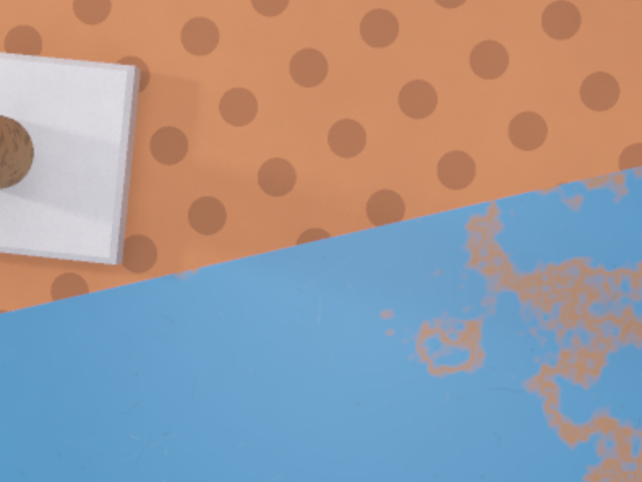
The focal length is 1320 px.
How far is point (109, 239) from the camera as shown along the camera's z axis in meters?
0.413

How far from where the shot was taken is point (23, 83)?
0.413 metres

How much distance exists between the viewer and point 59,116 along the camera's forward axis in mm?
413

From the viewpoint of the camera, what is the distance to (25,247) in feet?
1.359

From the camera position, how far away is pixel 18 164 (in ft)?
1.306

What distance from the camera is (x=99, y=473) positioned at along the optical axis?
0.430 metres

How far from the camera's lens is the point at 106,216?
0.413 m
